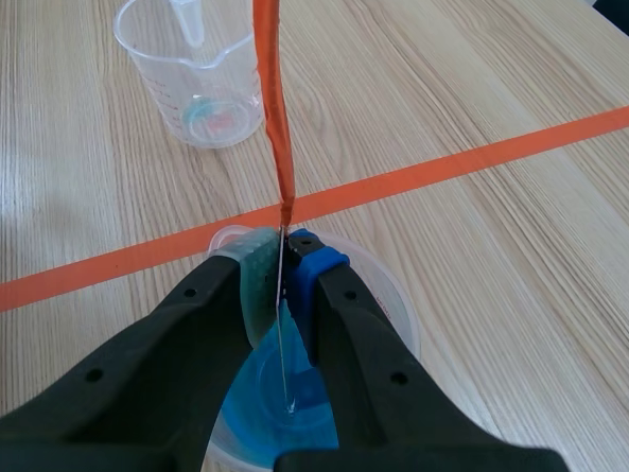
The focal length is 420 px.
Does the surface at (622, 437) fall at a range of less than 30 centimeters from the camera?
Yes.
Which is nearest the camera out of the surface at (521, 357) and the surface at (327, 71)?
The surface at (521, 357).
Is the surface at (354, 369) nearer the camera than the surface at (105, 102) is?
Yes.
